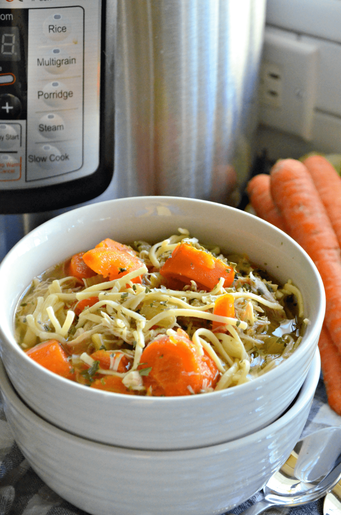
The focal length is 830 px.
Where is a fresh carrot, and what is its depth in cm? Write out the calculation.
Pixel: (176, 367)
Edge pixels: (141, 360), (218, 375)
Size in the image = √((218 - 141)² + (375 - 360)²) = 78 px
Real size ≈ 4.1 cm
Depth = focal length · real size / size in the image = 830 · 4.1 / 78 = 43.6 cm
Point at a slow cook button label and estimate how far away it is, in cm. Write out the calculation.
Pixel: (49, 156)
Edge pixels: (27, 156), (69, 156)
Size in the image = 69 - 27 = 42 px
Real size ≈ 2.6 cm
Depth = focal length · real size / size in the image = 830 · 2.6 / 42 = 51.4 cm
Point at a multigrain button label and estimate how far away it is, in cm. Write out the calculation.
Pixel: (55, 62)
Edge pixels: (36, 62), (75, 60)
Size in the image = √((75 - 36)² + (62 - 60)²) = 39 px
Real size ≈ 2.3 cm
Depth = focal length · real size / size in the image = 830 · 2.3 / 39 = 48.9 cm
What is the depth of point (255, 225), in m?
0.525
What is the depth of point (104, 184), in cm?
55.2
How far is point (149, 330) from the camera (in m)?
0.458
